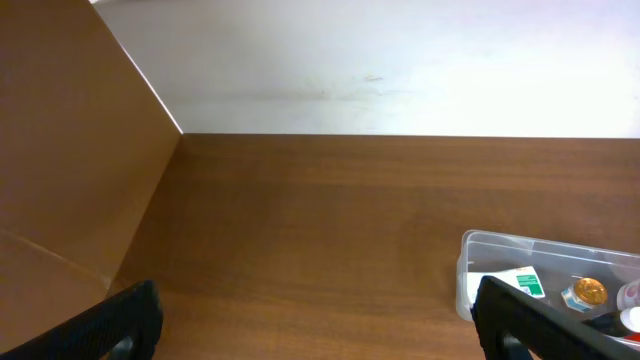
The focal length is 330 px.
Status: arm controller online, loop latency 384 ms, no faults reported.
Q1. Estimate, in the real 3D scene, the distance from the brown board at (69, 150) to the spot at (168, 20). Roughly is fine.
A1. About 31 cm

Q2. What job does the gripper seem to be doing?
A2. Possibly picking items from or placing them into a bin, though nothing is clearly held.

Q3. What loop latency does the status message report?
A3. 384 ms

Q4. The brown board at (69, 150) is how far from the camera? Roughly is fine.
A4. About 58 cm

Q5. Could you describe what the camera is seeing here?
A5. The view looks down on a brown wood-grain surface, with a plain brown panel on the left and a pale, whitish area across the top. At the lower right is a clear plastic bin holding a few small containers and a white and green item. Two dark gripper fingers poke in from the bottom edge.

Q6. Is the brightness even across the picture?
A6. No, the pale area at the top right is very bright, while the brown surfaces are darker.

